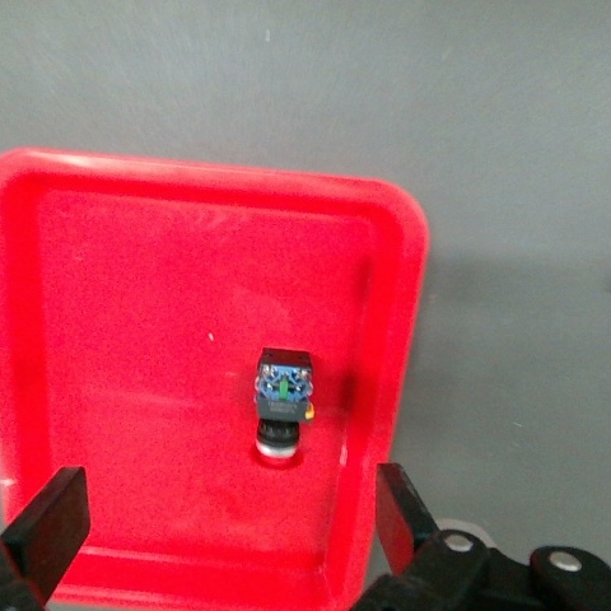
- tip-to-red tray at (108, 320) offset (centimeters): 9.6 to the left, then 4.1 up, then 17.4 forward
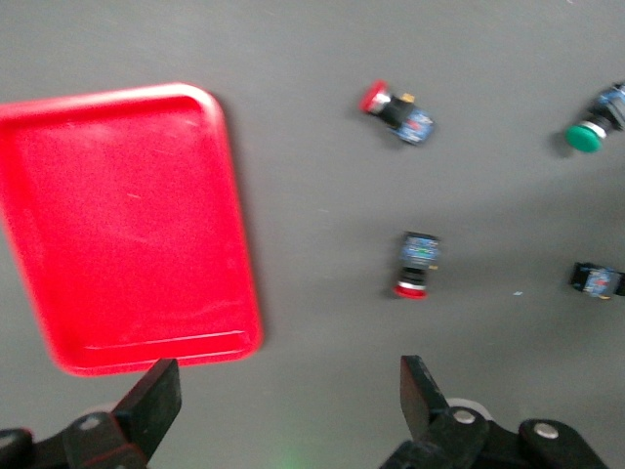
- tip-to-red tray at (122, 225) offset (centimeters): 22.4 to the left, then 5.3 up, then 29.7 forward
